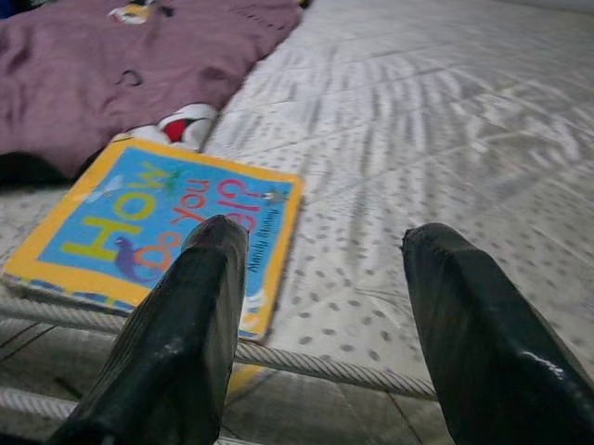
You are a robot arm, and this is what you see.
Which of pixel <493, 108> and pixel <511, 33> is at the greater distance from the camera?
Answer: pixel <511, 33>
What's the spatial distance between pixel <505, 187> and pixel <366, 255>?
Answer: 8.0 in
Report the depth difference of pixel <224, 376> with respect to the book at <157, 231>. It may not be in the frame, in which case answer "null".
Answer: -8.4 in
